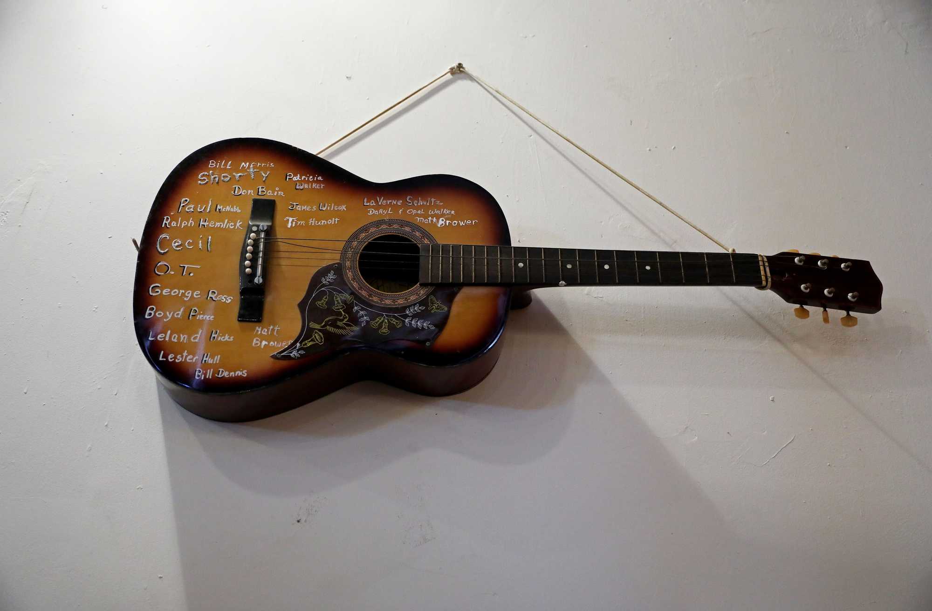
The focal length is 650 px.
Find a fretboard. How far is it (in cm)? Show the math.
Location: (583, 266)
Edges: (421, 263), (768, 272)
Size in pixels = sqrt((768 - 421)^2 + (272 - 263)^2) = 347 px
Real size: about 44.9 cm
Distance from the camera = focal length * real size / size in pixels = 650 * 44.9 / 347 = 84.1 cm
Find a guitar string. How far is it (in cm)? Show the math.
Location: (477, 256)
Edges: (267, 237), (822, 256)
Size in pixels = sqrt((822 - 267)^2 + (256 - 237)^2) = 555 px
Real size: about 75.5 cm
Distance from the camera = focal length * real size / size in pixels = 650 * 75.5 / 555 = 88.4 cm
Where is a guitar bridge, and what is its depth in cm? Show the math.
Location: (254, 261)
Edges: (248, 321), (262, 199)
Size in pixels = sqrt((262 - 248)^2 + (321 - 199)^2) = 123 px
Real size: about 15.3 cm
Distance from the camera = focal length * real size / size in pixels = 650 * 15.3 / 123 = 80.9 cm
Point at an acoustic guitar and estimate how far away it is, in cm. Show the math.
Location: (373, 277)
Edges: (139, 283), (871, 277)
Size in pixels = sqrt((871 - 139)^2 + (283 - 277)^2) = 732 px
Real size: about 92.8 cm
Distance from the camera = focal length * real size / size in pixels = 650 * 92.8 / 732 = 82.4 cm
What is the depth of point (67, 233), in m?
0.92
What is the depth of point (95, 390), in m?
0.84
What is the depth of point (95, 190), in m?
0.95
